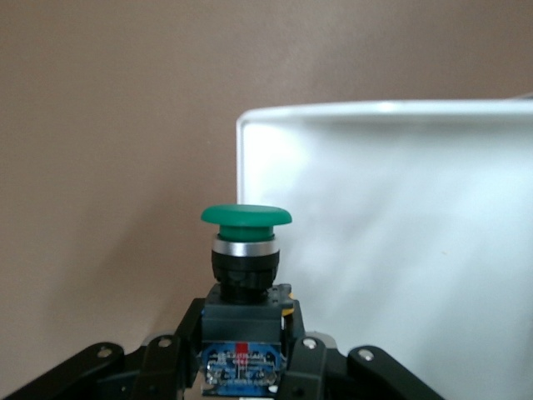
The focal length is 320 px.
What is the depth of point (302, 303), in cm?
26.1
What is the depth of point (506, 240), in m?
0.225
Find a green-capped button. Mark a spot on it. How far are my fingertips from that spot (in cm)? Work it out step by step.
Where the fingertips would meet: at (247, 318), depth ≈ 16.4 cm
Green-capped button: at (245, 222), depth ≈ 13.0 cm
Ahead = object depth − fingertip depth = 13.0 − 16.4 = -3.4 cm
Right of the fingertips ≈ 0.1 cm
Down from the fingertips ≈ -5.1 cm
Total distance = √(ahead² + right² + down²) = √((-3.4)² + 0.1² + (-5.1)²) = 6.1 cm
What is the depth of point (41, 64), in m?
0.301
